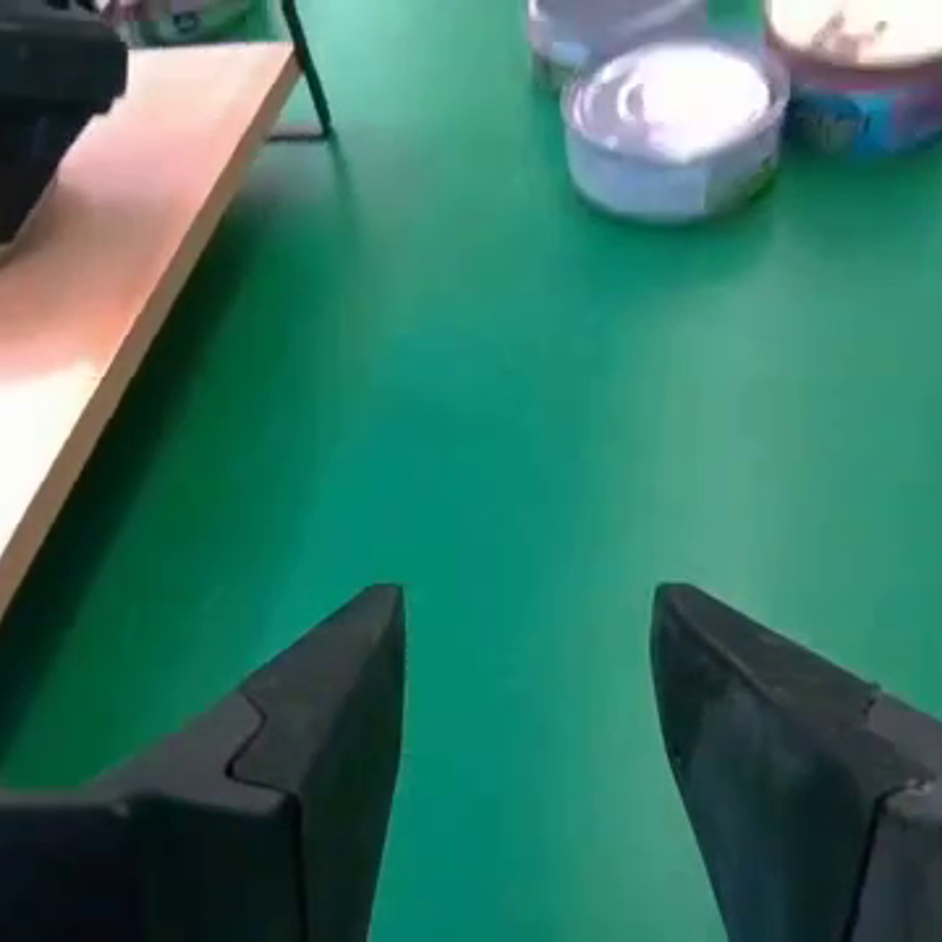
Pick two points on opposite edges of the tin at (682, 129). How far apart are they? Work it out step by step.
Real span ≈ 7.7 cm
Edge pixels: (566, 129), (778, 129)
Apparent span = 778 − 566 = 212 px
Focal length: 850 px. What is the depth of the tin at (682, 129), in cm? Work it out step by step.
Distance = focal length × real span / apparent span = 850 × 7.7 / 212 = 30.9 cm
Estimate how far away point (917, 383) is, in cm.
26.7
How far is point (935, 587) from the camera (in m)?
0.23
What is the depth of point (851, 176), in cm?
32.5
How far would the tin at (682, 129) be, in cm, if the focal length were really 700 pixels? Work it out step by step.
Distance = focal length × real span / apparent span = 700 × 7.7 / 212 = 25.4 cm
